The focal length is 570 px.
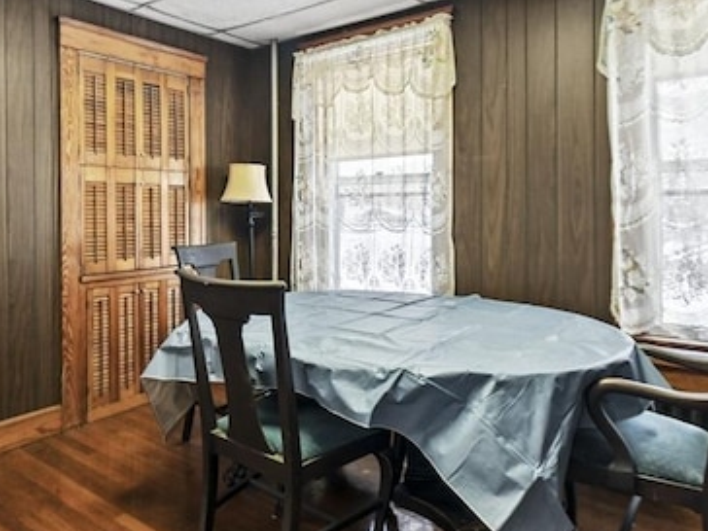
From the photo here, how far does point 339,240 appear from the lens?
385 centimetres

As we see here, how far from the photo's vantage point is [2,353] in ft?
9.19

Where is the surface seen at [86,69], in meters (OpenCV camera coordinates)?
(-1.58, -1.16, 3.07)

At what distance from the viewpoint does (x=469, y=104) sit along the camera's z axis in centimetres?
331

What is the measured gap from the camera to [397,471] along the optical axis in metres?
2.28

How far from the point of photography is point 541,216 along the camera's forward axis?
3.17 metres

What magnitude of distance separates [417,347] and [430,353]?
0.08 m

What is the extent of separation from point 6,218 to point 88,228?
1.58 ft

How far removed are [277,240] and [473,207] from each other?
5.06 feet

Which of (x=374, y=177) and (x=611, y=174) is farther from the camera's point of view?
(x=374, y=177)

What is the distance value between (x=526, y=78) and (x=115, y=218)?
2.51m

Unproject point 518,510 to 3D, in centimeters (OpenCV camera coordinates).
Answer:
(41, 63, 162)

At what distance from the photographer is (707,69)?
8.84ft

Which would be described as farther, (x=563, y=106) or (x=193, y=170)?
(x=193, y=170)

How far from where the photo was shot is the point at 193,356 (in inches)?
76.7

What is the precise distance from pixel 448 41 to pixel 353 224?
1.26m

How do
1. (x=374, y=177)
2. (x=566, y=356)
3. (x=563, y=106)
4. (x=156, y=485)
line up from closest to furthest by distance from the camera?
1. (x=566, y=356)
2. (x=156, y=485)
3. (x=563, y=106)
4. (x=374, y=177)

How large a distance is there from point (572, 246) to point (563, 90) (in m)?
0.81

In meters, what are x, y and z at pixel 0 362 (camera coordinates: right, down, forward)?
(-1.84, 0.51, 2.80)

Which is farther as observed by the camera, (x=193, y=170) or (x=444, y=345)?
(x=193, y=170)

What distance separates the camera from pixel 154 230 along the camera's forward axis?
359 cm

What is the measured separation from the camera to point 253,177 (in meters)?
3.81

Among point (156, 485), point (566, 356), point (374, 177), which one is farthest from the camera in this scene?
point (374, 177)
